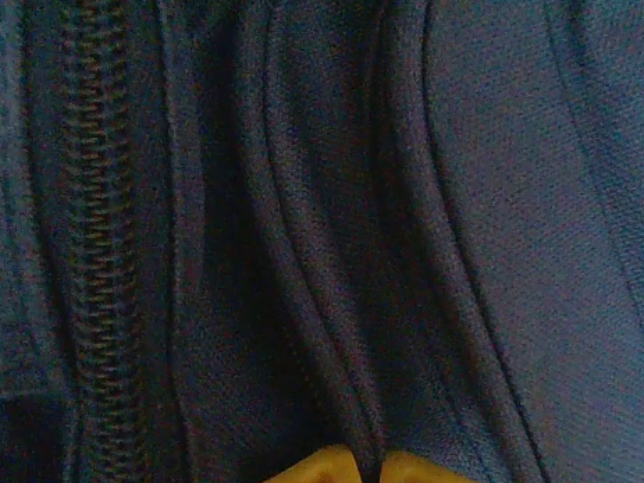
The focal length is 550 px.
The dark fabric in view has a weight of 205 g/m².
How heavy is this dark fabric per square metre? 205 g/m²
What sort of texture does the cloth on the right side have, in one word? Woven
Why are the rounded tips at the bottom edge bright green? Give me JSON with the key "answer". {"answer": "They aren't green; the rounded tips at the bottom edge are yellow."}
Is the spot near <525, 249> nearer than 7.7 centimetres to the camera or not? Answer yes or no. no
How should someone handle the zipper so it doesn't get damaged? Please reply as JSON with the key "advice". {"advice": "Pull the slider gently along the teeth and keep loose folds of fabric out of its way."}
